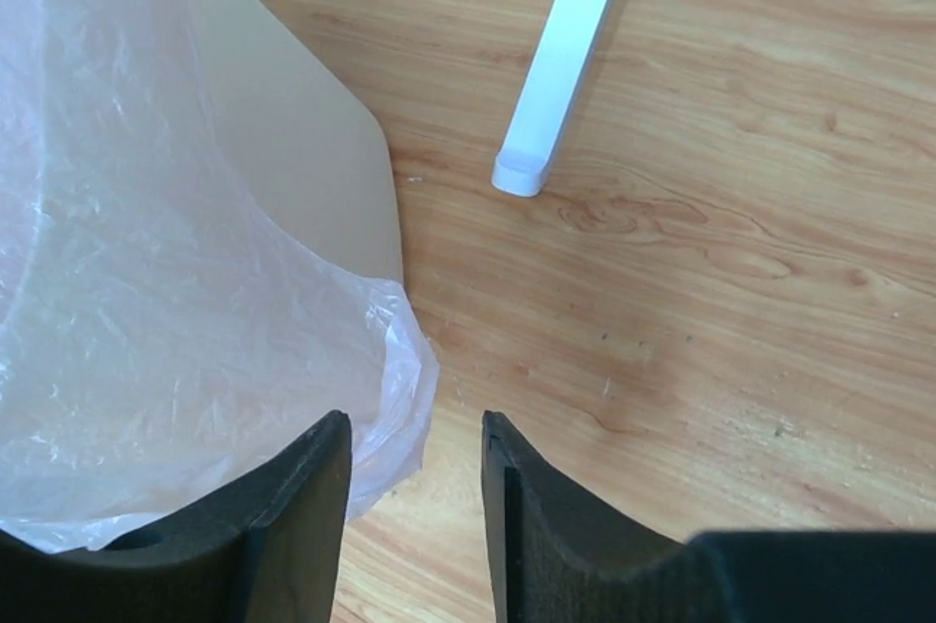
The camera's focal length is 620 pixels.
If the photo were rotated 180 degrees, which side would the trash bag at (99, 338) end up on, left or right?
right
Swinging the camera right or left: which one points it more away from the trash bag at (99, 338)?
right
